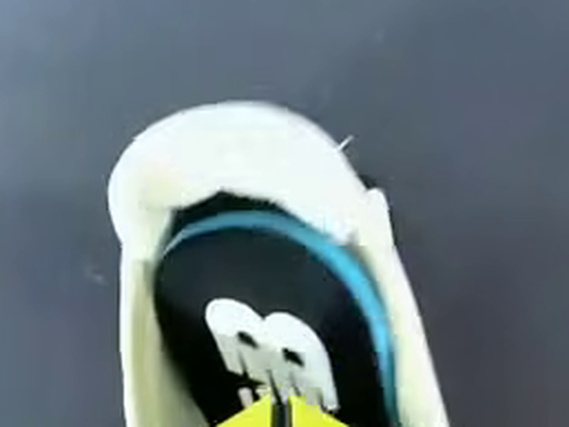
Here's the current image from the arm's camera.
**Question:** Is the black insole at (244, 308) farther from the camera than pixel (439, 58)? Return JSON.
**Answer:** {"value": false}

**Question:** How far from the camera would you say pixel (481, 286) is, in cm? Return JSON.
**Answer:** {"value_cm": 18.8}

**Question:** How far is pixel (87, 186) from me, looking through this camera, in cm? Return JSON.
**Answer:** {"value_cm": 20.3}

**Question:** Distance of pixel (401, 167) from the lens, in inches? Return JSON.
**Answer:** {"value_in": 7.8}

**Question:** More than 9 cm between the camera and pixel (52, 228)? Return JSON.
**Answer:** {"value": true}

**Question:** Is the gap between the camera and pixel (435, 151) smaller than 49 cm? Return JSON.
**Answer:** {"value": true}

